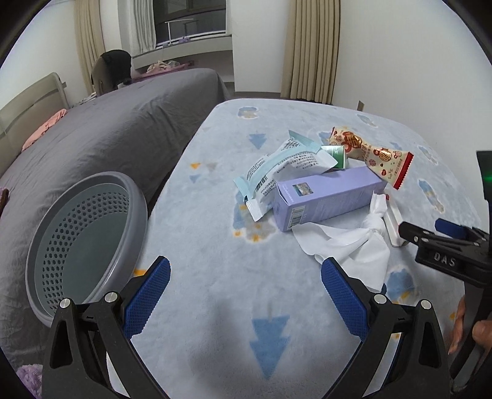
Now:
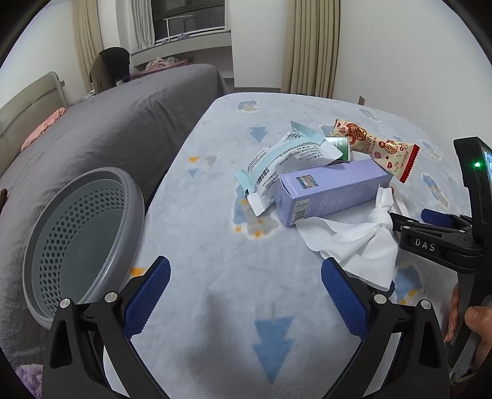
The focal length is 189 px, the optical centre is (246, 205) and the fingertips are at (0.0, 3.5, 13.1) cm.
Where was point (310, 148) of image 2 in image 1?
[307, 157]
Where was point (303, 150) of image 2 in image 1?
[300, 159]
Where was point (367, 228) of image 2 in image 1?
[360, 233]
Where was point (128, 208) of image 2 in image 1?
[132, 211]
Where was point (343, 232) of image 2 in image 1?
[337, 237]
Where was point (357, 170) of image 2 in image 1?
[352, 177]
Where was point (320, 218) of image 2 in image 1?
[315, 223]
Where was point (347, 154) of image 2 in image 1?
[342, 162]
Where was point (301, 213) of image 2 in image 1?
[297, 219]
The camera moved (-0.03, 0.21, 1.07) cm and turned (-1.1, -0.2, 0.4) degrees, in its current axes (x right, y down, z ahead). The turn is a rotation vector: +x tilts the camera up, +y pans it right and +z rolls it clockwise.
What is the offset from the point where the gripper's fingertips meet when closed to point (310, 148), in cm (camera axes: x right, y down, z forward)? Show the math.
Same point in image 1: (307, 157)
Lens distortion: small
Corrected for the turn = (307, 157) rotated by (1.1, 0.2, -0.4) degrees = (308, 153)
Shift in y = 153 - 148 = 5 px, too small to triangulate
Depth: about 17.6 cm
Right of the camera: about 6.5 cm
Down from the camera: about -5.7 cm
Offset = (right, down, depth) - fingertips = (6.5, -5.7, 17.6) - (0.0, 3.5, 13.1) = (6.5, -9.2, 4.5) cm
Would closing now pinch that exact spot? no
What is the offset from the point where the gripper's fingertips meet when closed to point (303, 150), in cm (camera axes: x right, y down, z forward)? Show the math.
Same point in image 1: (300, 159)
Lens distortion: small
Corrected for the turn = (300, 159) rotated by (1.1, 0.2, -0.4) degrees = (301, 155)
Shift in y = 155 - 150 = 5 px, too small to triangulate
Depth: about 17.6 cm
Right of the camera: about 5.7 cm
Down from the camera: about -5.4 cm
Offset = (right, down, depth) - fingertips = (5.7, -5.4, 17.6) - (0.0, 3.5, 13.1) = (5.7, -8.9, 4.5) cm
Would closing now pinch that exact spot? no
